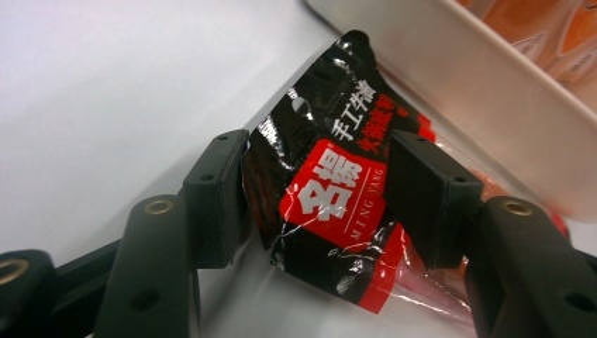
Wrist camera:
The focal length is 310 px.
- the small red-and-black sauce packet seen at column 331, row 196 depth (from camera): 10.3 cm.
- the surface at column 244, row 147 distance from lens: 9.4 cm.
- the surface at column 475, row 149 compared to the surface at column 237, row 302, nearer: The surface at column 237, row 302.
